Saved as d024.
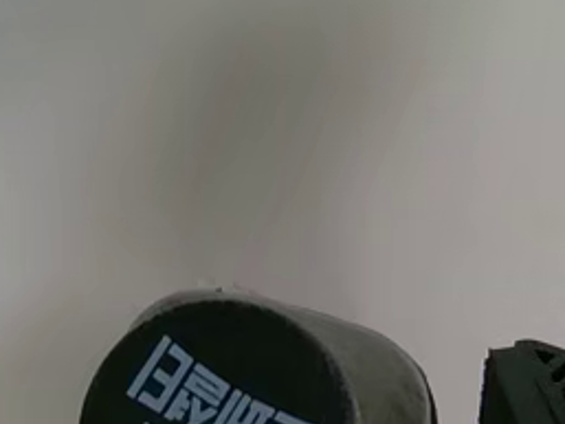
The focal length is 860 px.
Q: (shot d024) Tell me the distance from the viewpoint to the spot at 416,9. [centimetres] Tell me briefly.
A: Close to 32.2 cm.
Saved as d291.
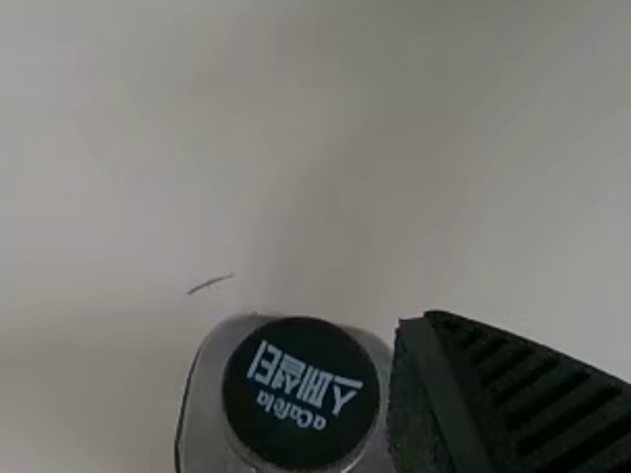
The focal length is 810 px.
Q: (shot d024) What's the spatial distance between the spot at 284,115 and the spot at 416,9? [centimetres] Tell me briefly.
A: Around 6.4 cm.
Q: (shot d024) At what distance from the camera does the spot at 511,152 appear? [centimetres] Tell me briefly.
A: It's 30.1 cm away.
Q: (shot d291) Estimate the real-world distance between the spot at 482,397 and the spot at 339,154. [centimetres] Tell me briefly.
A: Best guess: 31.0 cm.
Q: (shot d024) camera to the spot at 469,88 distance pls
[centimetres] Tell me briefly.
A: The spot at 469,88 sits about 31.0 cm away.
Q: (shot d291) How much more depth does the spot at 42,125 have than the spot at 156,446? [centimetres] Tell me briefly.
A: Just about 5.3 cm.
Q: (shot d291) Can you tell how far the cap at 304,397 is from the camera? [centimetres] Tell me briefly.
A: Somewhere near 19.0 cm.
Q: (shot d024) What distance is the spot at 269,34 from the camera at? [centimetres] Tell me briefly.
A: Looks like 32.2 cm.
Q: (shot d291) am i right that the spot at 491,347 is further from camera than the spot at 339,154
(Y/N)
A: N
